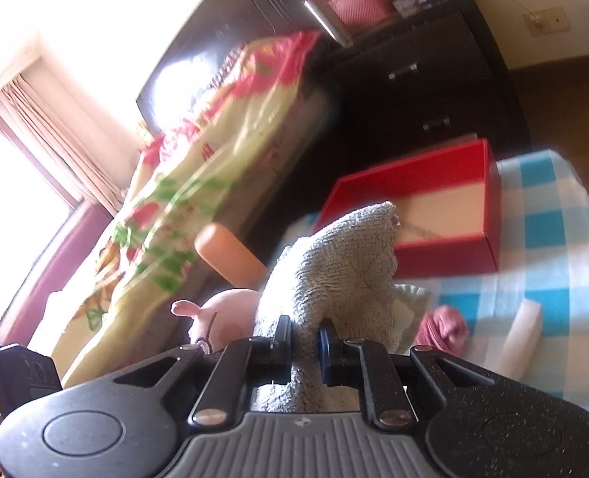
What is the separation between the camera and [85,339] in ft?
1.856

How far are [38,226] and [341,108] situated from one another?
2851 millimetres

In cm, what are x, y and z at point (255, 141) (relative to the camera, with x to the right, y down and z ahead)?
(-9.5, -23.9, 74.3)

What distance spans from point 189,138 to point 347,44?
31.23 inches

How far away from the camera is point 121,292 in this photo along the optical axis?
0.527 metres

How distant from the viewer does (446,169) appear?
44.5 centimetres

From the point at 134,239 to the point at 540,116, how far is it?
4.282 ft

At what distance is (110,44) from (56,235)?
1.751 meters

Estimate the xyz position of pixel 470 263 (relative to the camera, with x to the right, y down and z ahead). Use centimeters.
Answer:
(20.5, 2.7, 32.6)

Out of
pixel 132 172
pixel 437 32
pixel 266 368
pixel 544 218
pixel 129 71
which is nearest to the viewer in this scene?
pixel 266 368

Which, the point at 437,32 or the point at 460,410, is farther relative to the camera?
the point at 437,32

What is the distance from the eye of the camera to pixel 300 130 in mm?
851

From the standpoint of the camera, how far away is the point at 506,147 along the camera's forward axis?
29.47 inches

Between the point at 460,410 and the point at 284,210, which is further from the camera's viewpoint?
the point at 284,210

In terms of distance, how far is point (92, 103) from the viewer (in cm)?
229.6

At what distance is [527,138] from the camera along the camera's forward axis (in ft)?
2.250

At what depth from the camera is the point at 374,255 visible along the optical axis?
0.447 feet

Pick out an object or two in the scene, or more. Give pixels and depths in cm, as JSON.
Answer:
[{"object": "grey towel", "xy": [338, 262], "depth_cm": 13.1}, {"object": "red box", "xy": [447, 249], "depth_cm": 32.9}, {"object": "white roll", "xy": [521, 334], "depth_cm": 20.5}]
